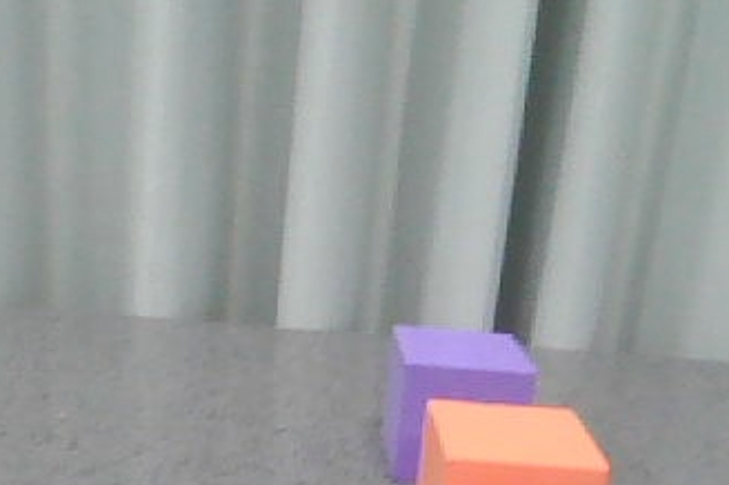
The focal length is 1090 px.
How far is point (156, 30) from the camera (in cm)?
66.2
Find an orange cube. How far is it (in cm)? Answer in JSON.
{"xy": [501, 450], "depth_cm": 39.7}
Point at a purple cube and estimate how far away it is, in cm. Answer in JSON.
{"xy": [456, 363], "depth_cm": 49.5}
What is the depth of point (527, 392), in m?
0.498
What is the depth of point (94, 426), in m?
0.540
